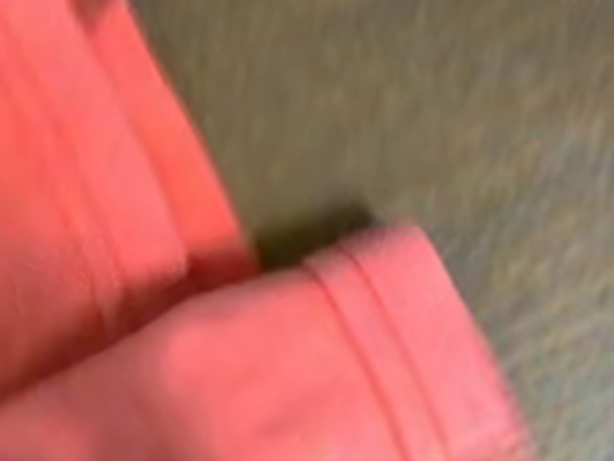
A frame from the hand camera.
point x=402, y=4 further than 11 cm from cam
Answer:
yes
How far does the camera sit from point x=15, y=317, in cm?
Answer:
15.6 cm
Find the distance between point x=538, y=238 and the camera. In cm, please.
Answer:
16.0 cm
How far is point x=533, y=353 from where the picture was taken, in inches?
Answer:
6.2 in
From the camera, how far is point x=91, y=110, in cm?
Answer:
16.0 cm
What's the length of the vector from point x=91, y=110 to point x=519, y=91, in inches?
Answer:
2.9 in
